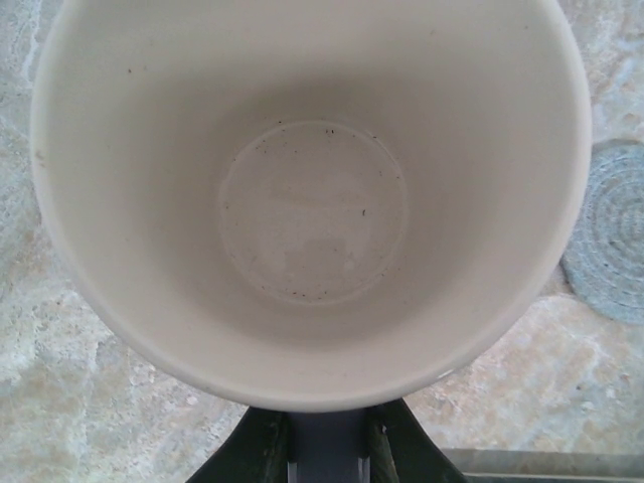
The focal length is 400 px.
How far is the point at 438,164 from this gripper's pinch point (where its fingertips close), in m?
0.065

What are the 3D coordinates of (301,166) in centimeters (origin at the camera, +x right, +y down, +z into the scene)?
(-0.7, -2.6, 13.4)

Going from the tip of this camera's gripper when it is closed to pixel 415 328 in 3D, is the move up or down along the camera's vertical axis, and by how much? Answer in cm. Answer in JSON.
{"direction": "up", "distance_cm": 1.7}

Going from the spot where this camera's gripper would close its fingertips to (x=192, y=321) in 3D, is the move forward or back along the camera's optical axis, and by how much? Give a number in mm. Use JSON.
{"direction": "back", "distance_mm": 24}

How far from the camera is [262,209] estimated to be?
132 mm

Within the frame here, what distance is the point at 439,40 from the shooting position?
3.42 inches

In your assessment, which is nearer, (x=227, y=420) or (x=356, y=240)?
(x=356, y=240)

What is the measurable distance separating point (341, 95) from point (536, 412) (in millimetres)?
210

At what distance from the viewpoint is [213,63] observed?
0.098 metres

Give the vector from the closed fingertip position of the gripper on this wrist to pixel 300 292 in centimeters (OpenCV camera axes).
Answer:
(-0.8, -1.7, 3.4)

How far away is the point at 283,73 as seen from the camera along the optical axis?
11.3 cm

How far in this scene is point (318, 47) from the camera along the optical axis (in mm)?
105

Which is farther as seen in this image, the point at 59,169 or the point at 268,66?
the point at 268,66

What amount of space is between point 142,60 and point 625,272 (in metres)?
0.268

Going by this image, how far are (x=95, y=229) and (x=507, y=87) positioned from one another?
0.267 feet

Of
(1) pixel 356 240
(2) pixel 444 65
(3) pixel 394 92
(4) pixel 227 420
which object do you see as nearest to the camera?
(2) pixel 444 65

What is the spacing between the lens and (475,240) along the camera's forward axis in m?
0.084

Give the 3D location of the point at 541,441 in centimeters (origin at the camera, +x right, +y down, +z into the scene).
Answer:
(12.5, 11.2, 22.1)

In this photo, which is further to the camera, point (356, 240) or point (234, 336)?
point (356, 240)

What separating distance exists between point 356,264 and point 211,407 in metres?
0.141

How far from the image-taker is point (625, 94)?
0.253 m

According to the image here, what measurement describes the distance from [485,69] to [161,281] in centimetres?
7.8

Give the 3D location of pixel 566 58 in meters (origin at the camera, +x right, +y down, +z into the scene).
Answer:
(0.040, -0.030, 0.063)

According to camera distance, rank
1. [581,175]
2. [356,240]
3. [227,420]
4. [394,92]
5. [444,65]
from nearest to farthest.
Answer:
1. [581,175]
2. [444,65]
3. [394,92]
4. [356,240]
5. [227,420]

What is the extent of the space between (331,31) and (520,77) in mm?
50

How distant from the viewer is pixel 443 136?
0.338 ft

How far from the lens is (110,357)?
0.220m
